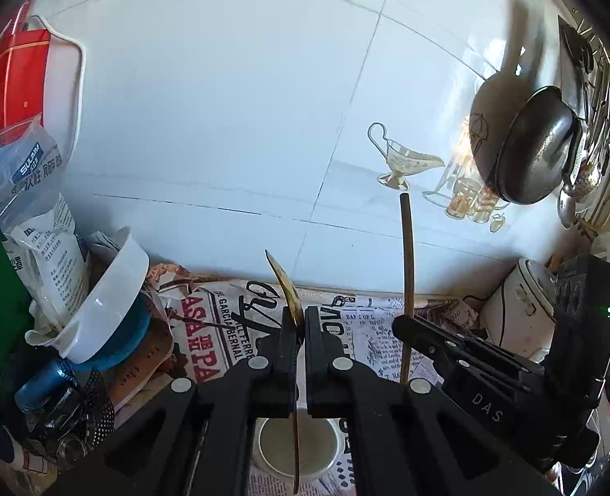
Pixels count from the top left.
Checking: how far is the white cup at 319,446 from my camera right now? Use a full sentence. -> The camera depth at the white cup at 319,446 is 0.201m.
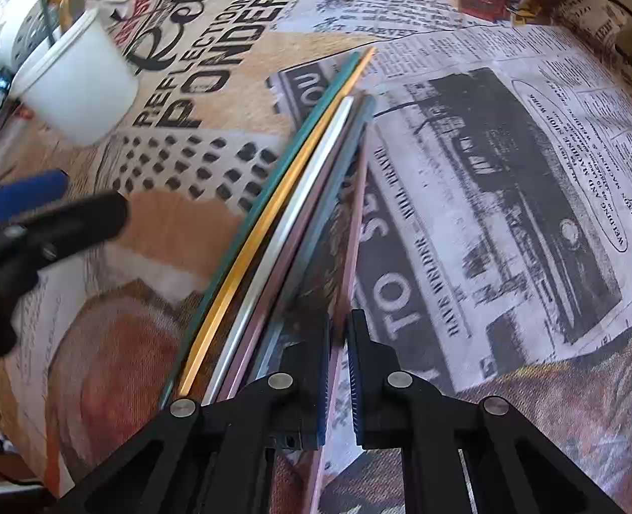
Checking: how far is the point at 351,187 from my camera right now? Use a full sentence. -> The camera depth at the point at 351,187 is 0.147m.
